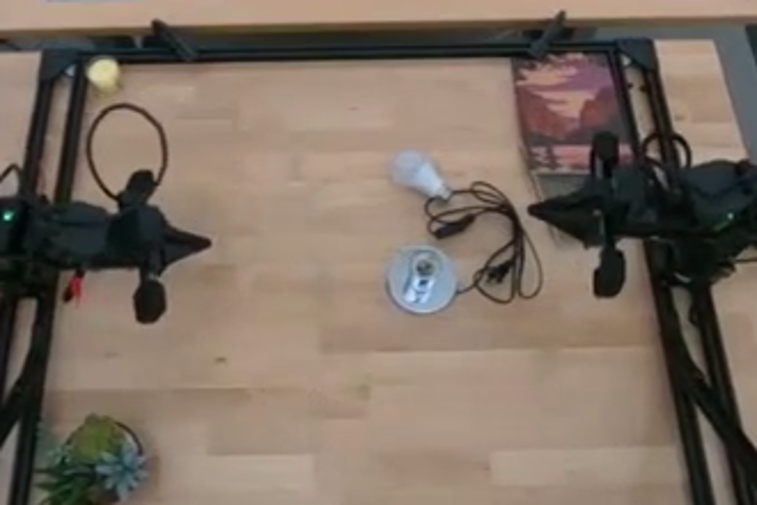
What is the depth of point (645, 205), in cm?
75.1
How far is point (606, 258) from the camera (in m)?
0.780
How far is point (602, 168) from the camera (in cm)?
86.3
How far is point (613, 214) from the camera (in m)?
0.831
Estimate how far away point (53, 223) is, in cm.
78.2
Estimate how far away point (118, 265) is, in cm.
88.8
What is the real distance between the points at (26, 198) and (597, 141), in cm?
66.6
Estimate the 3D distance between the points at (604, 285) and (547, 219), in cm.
10.1
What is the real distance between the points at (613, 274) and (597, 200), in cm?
10.0
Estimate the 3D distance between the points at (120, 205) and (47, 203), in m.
0.081
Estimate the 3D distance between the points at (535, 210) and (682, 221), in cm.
15.6
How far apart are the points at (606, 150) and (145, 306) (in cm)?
56.8
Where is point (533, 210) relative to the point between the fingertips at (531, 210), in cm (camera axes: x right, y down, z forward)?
0.1, -0.1, -0.7
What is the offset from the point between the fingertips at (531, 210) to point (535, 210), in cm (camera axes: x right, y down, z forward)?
0.3, -0.1, -0.8
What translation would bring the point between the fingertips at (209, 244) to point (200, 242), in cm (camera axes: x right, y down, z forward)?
-1.0, -0.4, -1.2
